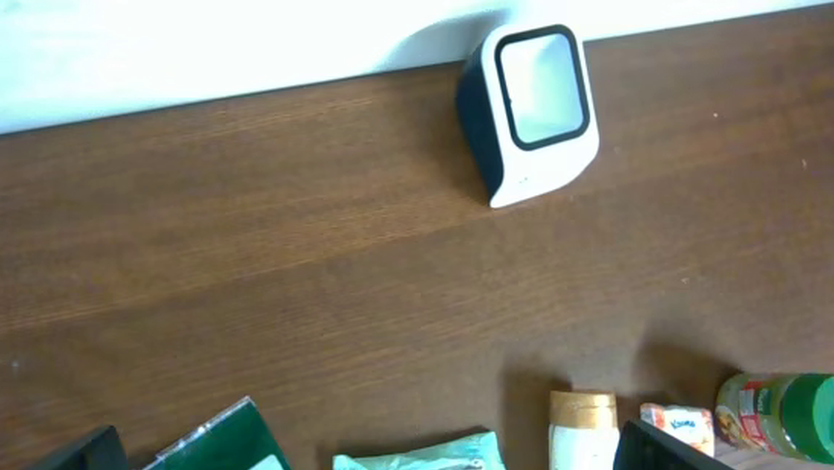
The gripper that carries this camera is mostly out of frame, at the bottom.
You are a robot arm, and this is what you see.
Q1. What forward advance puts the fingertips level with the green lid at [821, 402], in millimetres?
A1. Roughly 209 millimetres

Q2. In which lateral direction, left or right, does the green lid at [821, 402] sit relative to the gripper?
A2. Right

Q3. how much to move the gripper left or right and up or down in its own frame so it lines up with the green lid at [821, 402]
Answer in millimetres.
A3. Right by 324 millimetres / down by 166 millimetres

